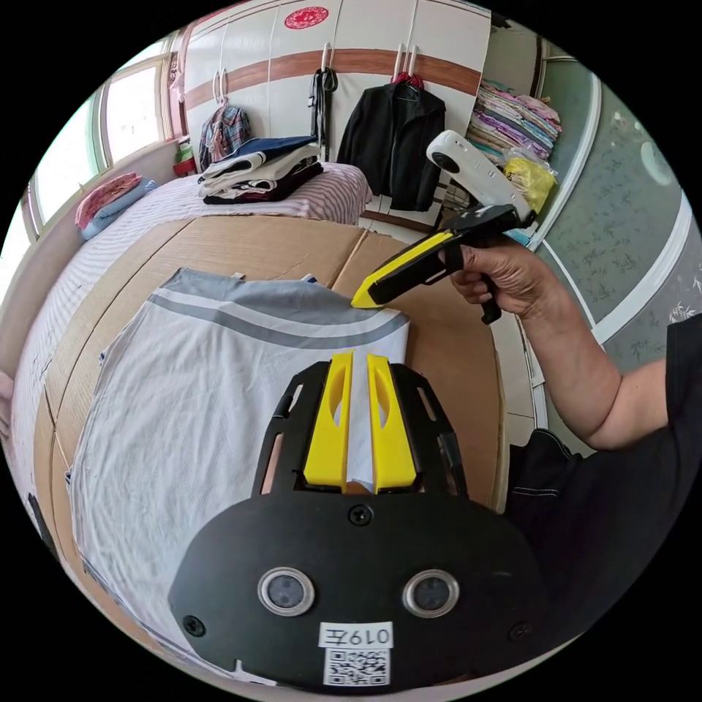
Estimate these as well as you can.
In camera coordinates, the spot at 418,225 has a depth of 139.6 centimetres.
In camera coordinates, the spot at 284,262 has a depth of 26.9 centimetres.
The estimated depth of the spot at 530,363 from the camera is 95.3 centimetres.
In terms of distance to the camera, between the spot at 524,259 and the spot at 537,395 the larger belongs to the spot at 537,395.
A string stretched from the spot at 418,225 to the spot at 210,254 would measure 160.6 centimetres.
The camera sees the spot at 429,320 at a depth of 23.8 centimetres.
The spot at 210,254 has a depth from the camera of 27.9 centimetres.
